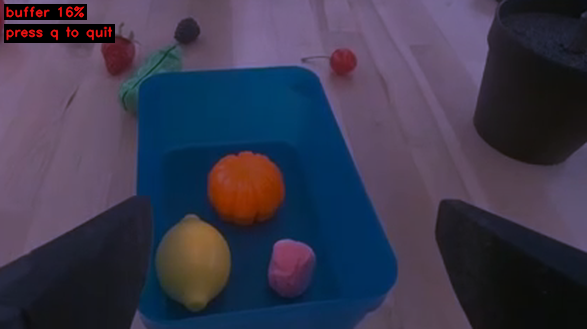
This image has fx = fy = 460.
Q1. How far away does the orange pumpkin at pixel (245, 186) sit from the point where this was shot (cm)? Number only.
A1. 29.8

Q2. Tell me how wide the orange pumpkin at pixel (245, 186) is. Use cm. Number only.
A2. 5.2

